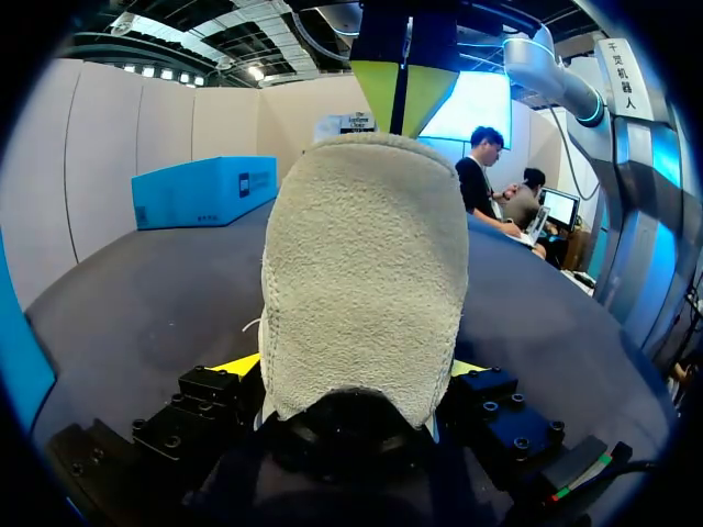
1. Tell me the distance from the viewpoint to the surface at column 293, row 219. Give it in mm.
about 61 millimeters
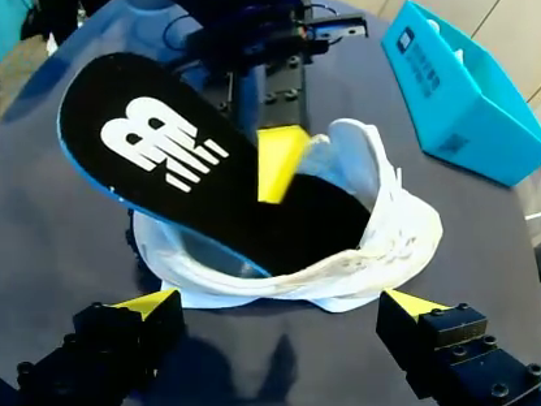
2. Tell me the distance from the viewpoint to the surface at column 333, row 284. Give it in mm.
about 192 millimeters
